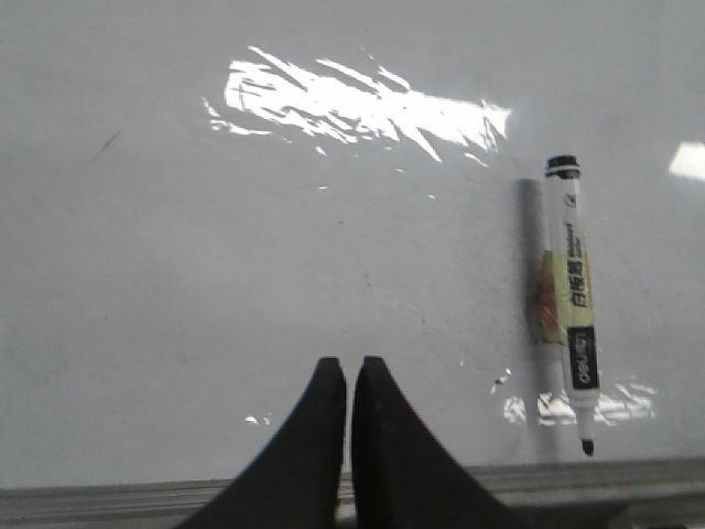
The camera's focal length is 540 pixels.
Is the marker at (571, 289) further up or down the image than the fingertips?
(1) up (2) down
(1) up
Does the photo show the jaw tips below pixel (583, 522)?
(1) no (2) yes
(1) no
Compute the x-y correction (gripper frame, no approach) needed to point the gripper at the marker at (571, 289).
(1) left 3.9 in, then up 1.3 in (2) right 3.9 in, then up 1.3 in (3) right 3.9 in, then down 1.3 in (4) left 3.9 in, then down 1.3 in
(3) right 3.9 in, then down 1.3 in
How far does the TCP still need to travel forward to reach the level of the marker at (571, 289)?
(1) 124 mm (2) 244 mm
(1) 124 mm
